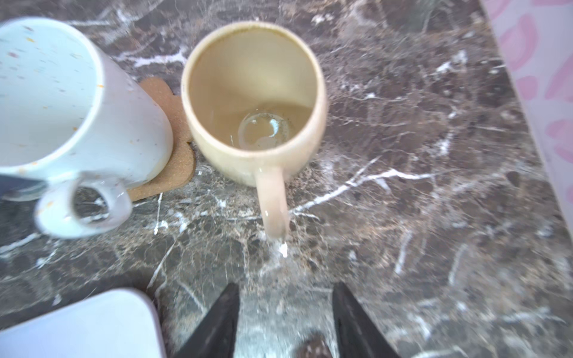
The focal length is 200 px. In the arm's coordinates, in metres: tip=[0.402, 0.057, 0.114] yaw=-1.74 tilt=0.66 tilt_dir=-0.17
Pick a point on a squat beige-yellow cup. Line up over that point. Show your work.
Squat beige-yellow cup: at (251, 67)
Spot straight below the gripper: (282, 255)
Gap right in the picture ≈ -0.024 m
Gap up in the picture ≈ 0.139 m
Picture right, in the arm's axes = (cos(yaw), sin(yaw)) = (cos(-1.74), sin(-1.74)) = (-0.168, -0.986)
Picture up, in the arm's axes = (-sin(yaw), cos(yaw)) = (0.986, -0.168)
Move = gap right × picture right + gap up × picture up = -0.024 × (-0.168, -0.986) + 0.139 × (0.986, -0.168) = (0.141, 0.000) m
New position = tip + move = (0.402, 0.057) + (0.141, 0.000) = (0.543, 0.057) m
Distance to move = √(0.141² + 0.000²) = 0.141 m
Lined up to begin with (within 0.02 m)? 0.141 ≥ 0.02, so no
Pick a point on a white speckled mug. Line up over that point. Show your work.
White speckled mug: at (86, 129)
Spot straight below the gripper: (282, 255)
Gap right in the picture ≈ -0.110 m
Gap up in the picture ≈ 0.079 m
Picture right, in the arm's axes = (cos(yaw), sin(yaw)) = (cos(-1.74), sin(-1.74)) = (-0.168, -0.986)
Picture up, in the arm's axes = (-sin(yaw), cos(yaw)) = (0.986, -0.168)
Move = gap right × picture right + gap up × picture up = -0.110 × (-0.168, -0.986) + 0.079 × (0.986, -0.168) = (0.096, 0.095) m
New position = tip + move = (0.402, 0.057) + (0.096, 0.095) = (0.498, 0.152) m
Distance to move = √(0.096² + 0.095²) = 0.135 m
Lined up to begin with (within 0.02 m)? 0.135 ≥ 0.02, so no
